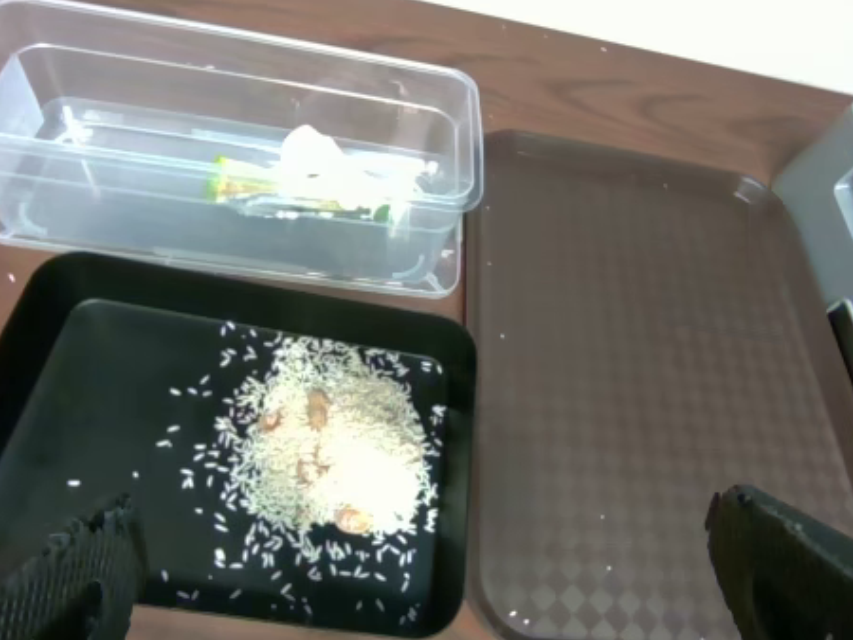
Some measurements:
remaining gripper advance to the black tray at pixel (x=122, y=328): 27.3 centimetres
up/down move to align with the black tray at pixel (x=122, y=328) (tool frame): Down 11.4 centimetres
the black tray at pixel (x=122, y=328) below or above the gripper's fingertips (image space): Above
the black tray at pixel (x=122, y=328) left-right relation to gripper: Left
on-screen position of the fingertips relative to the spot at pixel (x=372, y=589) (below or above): Above
